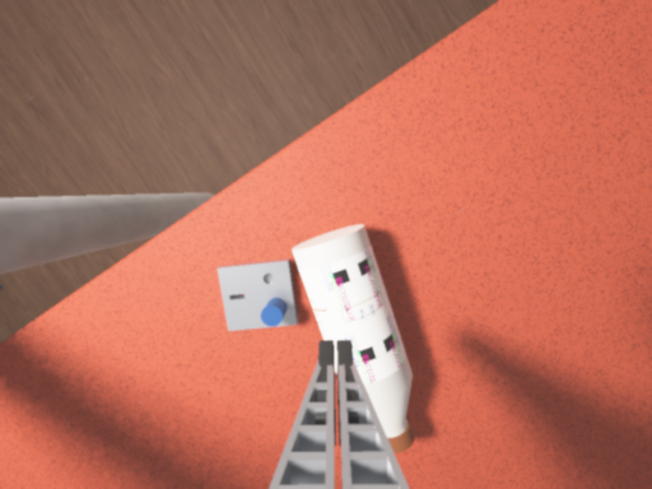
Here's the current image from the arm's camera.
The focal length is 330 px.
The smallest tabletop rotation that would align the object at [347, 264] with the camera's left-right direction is 71 deg.
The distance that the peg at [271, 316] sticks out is 0.020 metres.
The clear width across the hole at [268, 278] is 0.010 metres.
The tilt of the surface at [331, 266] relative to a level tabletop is 2 deg.
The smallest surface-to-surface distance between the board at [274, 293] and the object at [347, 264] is 0.015 metres.
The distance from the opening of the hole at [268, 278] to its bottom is 0.006 metres.
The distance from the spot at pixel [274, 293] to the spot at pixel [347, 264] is 0.085 metres.
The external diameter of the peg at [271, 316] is 0.018 metres.
